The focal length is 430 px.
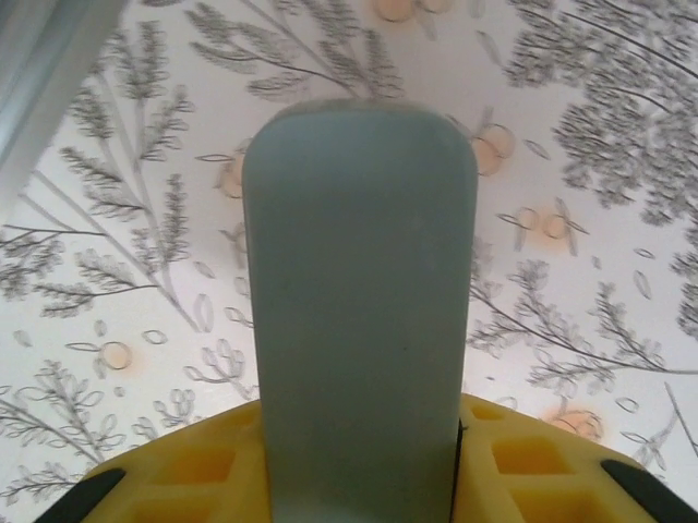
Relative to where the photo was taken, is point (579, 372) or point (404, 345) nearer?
point (404, 345)

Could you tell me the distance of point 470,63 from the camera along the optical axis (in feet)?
0.379

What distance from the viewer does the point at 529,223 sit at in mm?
123

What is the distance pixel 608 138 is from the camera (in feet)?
0.392

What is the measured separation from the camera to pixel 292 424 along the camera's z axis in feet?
0.224

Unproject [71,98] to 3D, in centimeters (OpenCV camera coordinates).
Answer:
(-7.8, -4.5, 11.6)

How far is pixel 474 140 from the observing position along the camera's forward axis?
0.119 metres

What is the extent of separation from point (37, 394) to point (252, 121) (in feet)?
0.354

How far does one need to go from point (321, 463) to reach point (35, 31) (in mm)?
132

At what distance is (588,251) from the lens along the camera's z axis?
0.125 m

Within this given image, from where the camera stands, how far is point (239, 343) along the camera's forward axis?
0.129 meters

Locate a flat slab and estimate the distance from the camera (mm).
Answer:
(360,305), 63 mm

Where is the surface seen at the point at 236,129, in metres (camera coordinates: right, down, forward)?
(-0.032, -0.037, 0.118)

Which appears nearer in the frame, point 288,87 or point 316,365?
point 316,365

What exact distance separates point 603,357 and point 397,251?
0.344ft

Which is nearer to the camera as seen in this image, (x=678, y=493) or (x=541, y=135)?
(x=541, y=135)

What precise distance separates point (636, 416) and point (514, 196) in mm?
83

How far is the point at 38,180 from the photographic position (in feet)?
0.392
